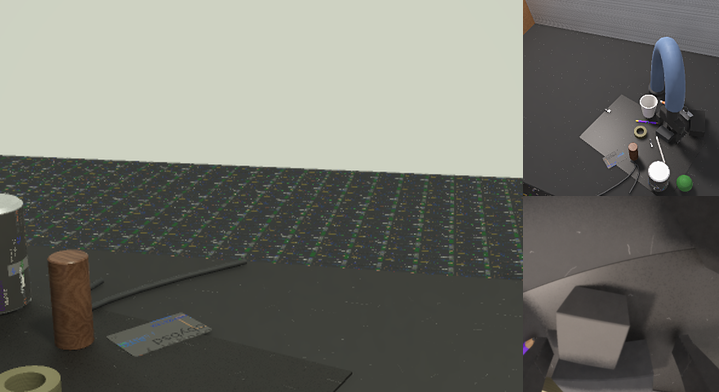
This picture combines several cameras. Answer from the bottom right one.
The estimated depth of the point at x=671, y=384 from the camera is 5 in.
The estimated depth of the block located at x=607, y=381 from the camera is 3 in.
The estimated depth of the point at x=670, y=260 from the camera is 3 in.
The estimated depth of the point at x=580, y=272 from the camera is 3 in.
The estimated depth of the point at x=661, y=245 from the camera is 3 in.
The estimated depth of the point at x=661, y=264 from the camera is 3 in.
